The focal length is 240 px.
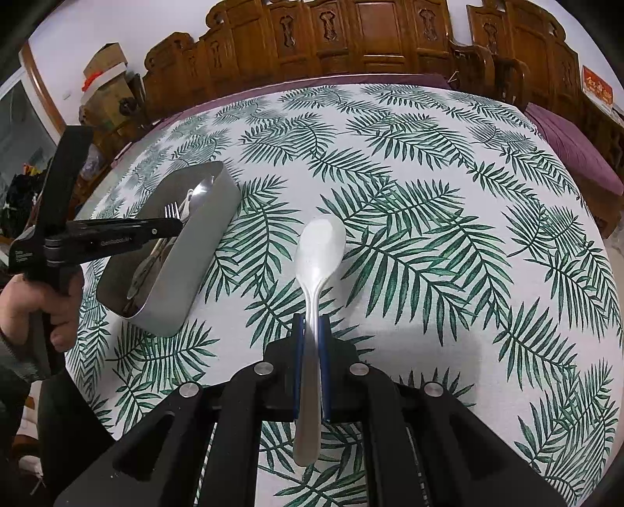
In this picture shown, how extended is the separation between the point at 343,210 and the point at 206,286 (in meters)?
0.16

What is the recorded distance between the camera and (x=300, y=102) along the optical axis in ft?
1.51

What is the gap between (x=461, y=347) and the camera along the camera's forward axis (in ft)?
0.49

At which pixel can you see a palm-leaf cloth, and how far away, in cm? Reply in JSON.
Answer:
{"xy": [429, 194], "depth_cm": 23.2}

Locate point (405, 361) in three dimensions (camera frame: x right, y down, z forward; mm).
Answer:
(68, 72, 155)

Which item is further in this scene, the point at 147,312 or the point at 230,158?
the point at 230,158

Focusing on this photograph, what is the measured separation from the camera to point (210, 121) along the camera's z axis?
1.781 feet

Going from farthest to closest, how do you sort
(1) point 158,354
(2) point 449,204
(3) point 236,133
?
(3) point 236,133 → (2) point 449,204 → (1) point 158,354

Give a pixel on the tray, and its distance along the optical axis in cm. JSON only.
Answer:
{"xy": [194, 254], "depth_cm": 22.2}

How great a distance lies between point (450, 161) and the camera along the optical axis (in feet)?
0.84

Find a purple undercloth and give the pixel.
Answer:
[569,155]

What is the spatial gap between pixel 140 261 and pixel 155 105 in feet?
6.35

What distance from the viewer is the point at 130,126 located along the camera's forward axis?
124.1 centimetres

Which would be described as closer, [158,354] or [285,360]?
[285,360]

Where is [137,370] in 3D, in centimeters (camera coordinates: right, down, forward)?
(-18.9, 11.7, 19.2)

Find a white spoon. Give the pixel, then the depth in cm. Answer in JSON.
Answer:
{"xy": [320, 243], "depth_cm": 14.1}

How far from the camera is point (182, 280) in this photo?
207 millimetres

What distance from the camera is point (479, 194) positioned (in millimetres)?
219

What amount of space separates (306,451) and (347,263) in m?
0.16

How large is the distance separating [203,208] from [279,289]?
0.12 meters

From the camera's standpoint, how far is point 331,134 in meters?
0.34
